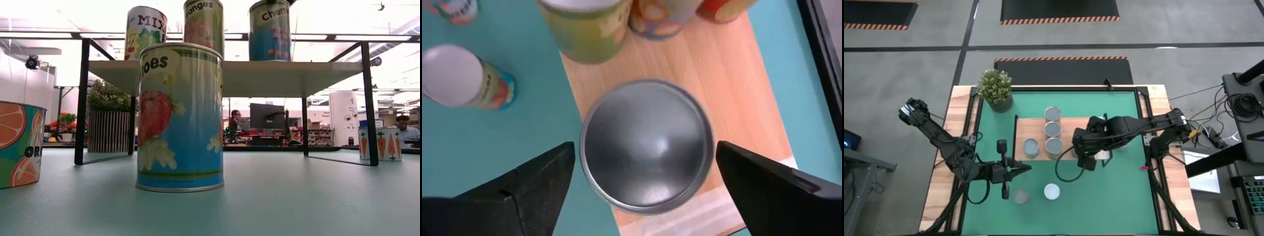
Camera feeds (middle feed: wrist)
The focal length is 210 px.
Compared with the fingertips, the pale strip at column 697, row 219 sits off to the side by 0.06 metres to the right.
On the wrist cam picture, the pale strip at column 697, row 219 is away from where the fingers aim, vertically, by 0.11 metres down.
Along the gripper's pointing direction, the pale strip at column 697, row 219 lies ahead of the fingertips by 0.06 metres.
